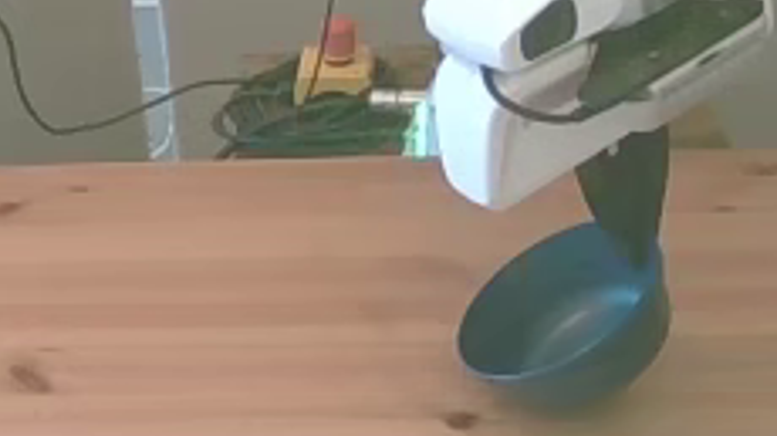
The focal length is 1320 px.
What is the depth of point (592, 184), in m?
0.710
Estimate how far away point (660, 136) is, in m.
0.700
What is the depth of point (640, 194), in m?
0.713
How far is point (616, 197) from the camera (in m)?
0.702
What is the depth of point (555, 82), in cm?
63.8
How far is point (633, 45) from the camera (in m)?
0.655
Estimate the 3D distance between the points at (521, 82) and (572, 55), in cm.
2.9
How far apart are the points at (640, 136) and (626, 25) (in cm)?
8.3
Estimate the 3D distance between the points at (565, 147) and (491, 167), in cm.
4.9
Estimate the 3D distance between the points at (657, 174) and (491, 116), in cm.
14.3
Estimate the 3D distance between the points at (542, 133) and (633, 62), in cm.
6.1
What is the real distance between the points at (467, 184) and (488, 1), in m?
0.090
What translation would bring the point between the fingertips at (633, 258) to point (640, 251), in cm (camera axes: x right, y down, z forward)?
0.0, -0.4, -1.7
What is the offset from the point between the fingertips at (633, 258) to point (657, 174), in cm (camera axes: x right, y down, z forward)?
0.3, -4.5, -3.7
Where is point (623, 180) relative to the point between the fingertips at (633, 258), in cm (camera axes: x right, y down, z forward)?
-1.8, -4.1, -4.9
